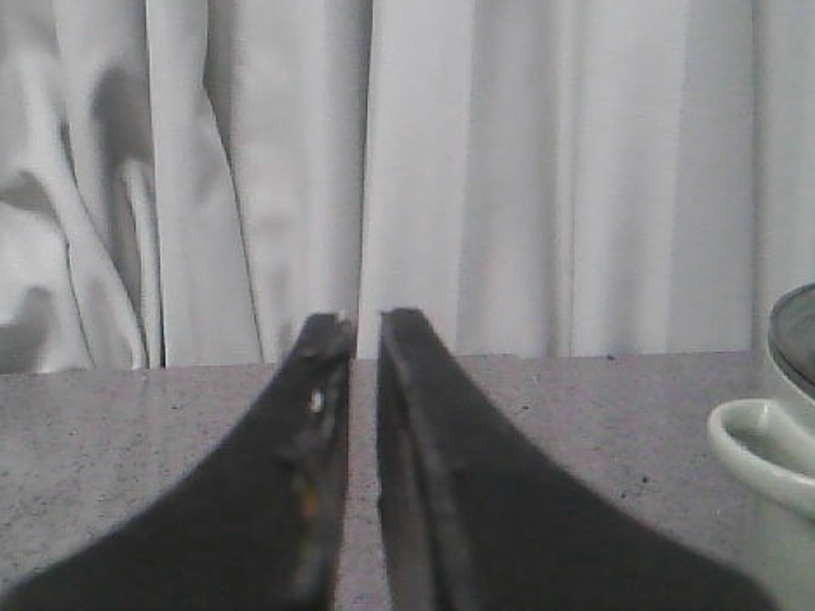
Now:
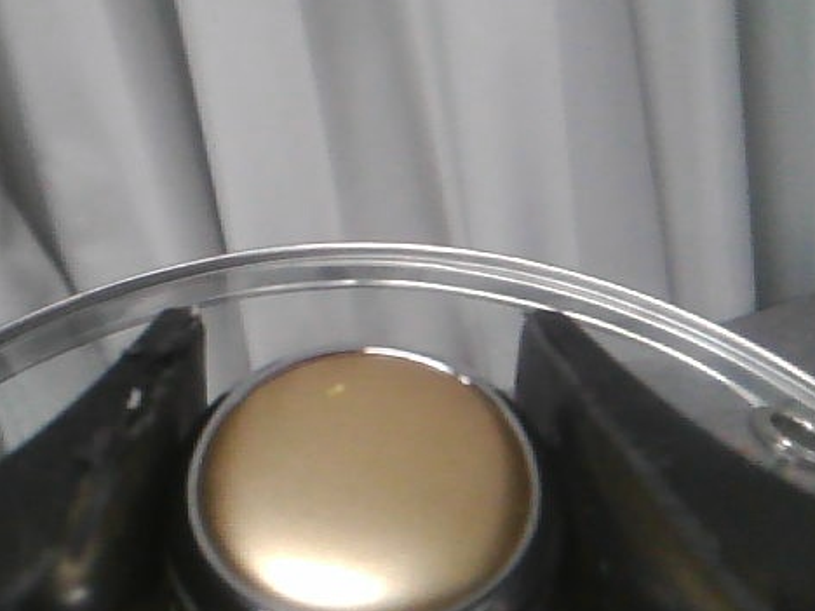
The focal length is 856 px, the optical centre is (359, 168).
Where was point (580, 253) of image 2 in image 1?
[676, 246]
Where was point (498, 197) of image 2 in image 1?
[609, 179]
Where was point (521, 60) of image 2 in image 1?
[650, 57]
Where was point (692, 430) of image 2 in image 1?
on the gripper
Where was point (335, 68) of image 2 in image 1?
[488, 35]
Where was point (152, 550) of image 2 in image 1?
on the gripper
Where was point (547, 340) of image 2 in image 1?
on the gripper
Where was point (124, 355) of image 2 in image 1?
on the gripper
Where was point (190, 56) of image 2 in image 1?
out of view
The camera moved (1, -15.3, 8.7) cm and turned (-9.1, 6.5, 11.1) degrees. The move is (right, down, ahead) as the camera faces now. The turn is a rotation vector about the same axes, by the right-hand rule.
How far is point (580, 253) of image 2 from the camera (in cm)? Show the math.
In image 1: (676, 246)
Lens distortion: small
With the camera's turn undone = (676, 246) rotated by (9.1, -6.5, -11.1) degrees = (567, 59)
Disparity in y = 59 - 253 = -194 px
Pixels from centre = 59 - 168 = -109 px
Depth = (focal length * move down - pixels from centre * move ahead) / disparity = (856 * (-15.3) - (-109) * 8.7) / (-194) = (-13096.8 - (-948.3)) / (-194) = -12148.5 / (-194) = 62.6 cm
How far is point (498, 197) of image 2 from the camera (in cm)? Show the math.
In image 1: (609, 179)
Lens distortion: small
With the camera's turn undone = (609, 179) rotated by (9.1, -6.5, -11.1) degrees = (494, 6)
Disparity in y = 6 - 197 = -191 px
Pixels from centre = 6 - 168 = -162 px
Depth = (focal length * move down - pixels from centre * move ahead) / disparity = (856 * (-15.3) - (-162) * 8.7) / (-191) = (-13096.8 - (-1409.4)) / (-191) = -11687.4 / (-191) = 61.2 cm
